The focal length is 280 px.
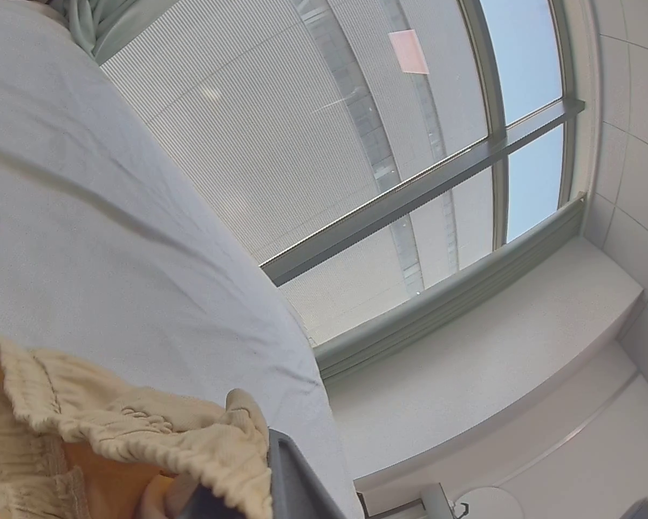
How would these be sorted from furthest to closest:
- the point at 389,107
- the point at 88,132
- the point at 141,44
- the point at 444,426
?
the point at 444,426, the point at 389,107, the point at 141,44, the point at 88,132

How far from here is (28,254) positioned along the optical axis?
0.211 m

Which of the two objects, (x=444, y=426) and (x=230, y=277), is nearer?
(x=230, y=277)

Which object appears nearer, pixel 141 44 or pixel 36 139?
pixel 36 139

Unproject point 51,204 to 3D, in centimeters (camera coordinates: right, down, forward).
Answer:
(-37.7, -9.1, 27.6)

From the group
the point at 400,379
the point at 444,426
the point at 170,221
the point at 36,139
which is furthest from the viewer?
the point at 400,379

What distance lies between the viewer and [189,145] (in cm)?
109.3

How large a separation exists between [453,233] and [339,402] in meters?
1.468

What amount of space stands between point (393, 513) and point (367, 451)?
671mm

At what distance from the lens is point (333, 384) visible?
2121 mm

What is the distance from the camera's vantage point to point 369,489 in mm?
1893

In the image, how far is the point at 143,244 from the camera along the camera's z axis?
1.557 ft

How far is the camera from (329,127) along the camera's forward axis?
130.2cm

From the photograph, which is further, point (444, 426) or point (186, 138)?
point (444, 426)

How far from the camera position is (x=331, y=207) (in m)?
1.553

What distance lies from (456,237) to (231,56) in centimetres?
168.0

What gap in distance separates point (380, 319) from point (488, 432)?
55.27 inches

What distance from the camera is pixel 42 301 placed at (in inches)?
8.08

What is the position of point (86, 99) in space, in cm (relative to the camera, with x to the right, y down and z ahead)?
(-57.1, -43.6, 49.7)

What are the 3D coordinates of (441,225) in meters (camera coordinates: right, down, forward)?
(0.744, -0.219, 1.775)

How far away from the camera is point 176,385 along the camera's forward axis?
0.361m

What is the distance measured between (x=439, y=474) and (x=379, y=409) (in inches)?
33.39

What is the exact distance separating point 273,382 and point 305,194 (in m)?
0.988
